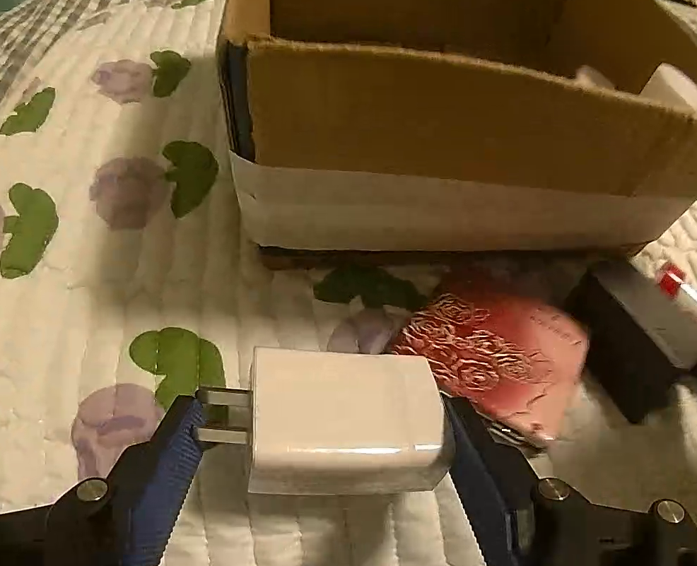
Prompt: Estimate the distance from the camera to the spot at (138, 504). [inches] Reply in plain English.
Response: The spot at (138, 504) is at a depth of 2.5 inches.

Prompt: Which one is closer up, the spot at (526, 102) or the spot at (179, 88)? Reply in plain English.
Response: Measured from the camera, the closer of the spot at (526, 102) and the spot at (179, 88) is the spot at (526, 102).

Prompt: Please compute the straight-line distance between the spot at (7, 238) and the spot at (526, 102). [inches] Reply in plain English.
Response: A string stretched from the spot at (7, 238) to the spot at (526, 102) would measure 7.6 inches.

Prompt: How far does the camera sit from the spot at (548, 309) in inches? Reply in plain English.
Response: Relative to the camera, the spot at (548, 309) sits at a depth of 6.8 inches.

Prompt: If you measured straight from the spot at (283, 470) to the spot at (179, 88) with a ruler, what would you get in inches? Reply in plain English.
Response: The estimated distance from the spot at (179, 88) to the spot at (283, 470) is 9.1 inches.

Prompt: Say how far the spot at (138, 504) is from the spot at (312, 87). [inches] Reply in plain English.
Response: distance from the spot at (138, 504) to the spot at (312, 87) is roughly 3.9 inches

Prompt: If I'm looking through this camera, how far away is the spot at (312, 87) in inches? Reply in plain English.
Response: Looking through the camera, the spot at (312, 87) is about 4.0 inches away.

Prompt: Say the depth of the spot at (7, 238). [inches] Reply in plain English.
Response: The spot at (7, 238) lies at roughly 5.4 inches from the camera.

